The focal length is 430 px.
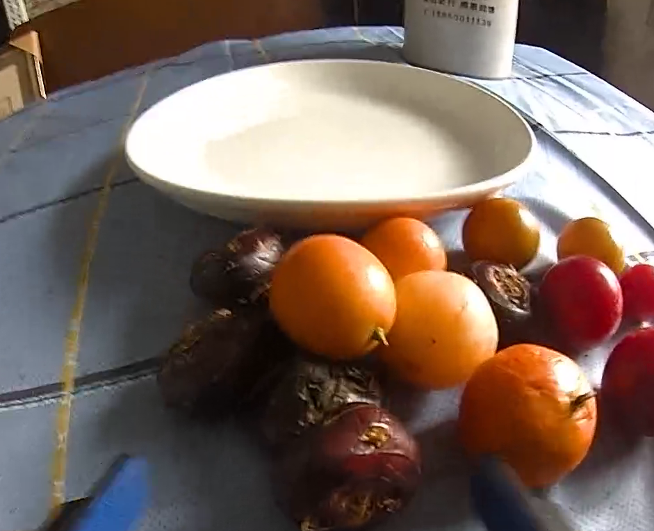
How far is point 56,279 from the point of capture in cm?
20.2

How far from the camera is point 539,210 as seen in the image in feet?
0.785

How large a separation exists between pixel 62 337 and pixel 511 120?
0.976 ft

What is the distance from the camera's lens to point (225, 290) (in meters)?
0.157

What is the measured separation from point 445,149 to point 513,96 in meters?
0.215

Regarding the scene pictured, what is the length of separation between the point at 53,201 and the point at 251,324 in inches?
9.01

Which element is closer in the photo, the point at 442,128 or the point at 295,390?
the point at 295,390

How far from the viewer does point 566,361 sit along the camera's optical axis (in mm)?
114

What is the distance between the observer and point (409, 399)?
14.5 centimetres

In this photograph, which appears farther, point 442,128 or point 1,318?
point 442,128

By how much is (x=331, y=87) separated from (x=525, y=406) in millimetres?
326

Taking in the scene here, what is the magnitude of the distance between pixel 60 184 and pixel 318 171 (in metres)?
0.203

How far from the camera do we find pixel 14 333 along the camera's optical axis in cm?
17.3

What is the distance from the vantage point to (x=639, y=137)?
36.5cm

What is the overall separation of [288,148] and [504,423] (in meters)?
0.228

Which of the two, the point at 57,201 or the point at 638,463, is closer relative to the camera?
the point at 638,463

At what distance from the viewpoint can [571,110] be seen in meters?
0.406

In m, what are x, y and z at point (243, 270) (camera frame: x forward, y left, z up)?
(0.157, 0.031, -0.002)

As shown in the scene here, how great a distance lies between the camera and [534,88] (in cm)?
45.5

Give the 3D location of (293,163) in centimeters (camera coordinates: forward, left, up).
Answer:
(26.5, 2.0, 6.5)

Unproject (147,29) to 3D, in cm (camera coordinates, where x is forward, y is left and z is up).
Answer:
(97.3, 46.8, 67.1)

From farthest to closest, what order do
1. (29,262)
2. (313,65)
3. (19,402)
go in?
1. (313,65)
2. (29,262)
3. (19,402)

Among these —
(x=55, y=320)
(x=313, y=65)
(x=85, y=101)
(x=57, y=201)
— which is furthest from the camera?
(x=85, y=101)
